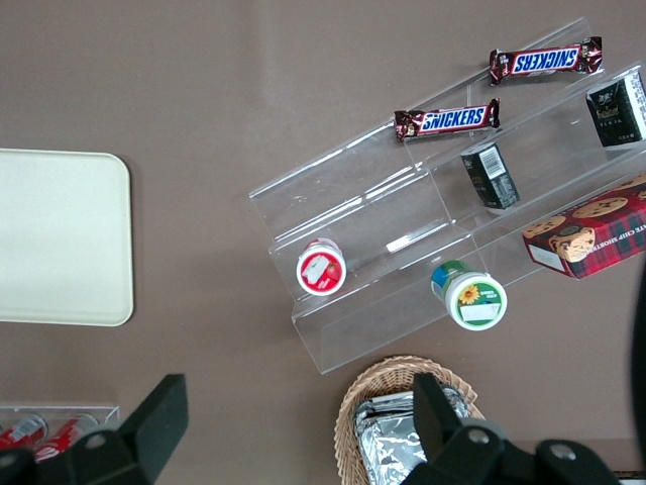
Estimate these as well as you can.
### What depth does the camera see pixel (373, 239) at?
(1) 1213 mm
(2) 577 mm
(2)

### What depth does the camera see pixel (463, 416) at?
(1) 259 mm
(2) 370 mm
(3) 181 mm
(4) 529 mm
(4)

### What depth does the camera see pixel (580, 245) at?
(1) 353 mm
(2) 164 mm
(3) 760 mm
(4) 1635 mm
(1)

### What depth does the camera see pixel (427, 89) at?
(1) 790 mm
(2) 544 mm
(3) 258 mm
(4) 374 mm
(2)

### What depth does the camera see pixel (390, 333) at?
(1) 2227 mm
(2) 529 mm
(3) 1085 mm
(2)

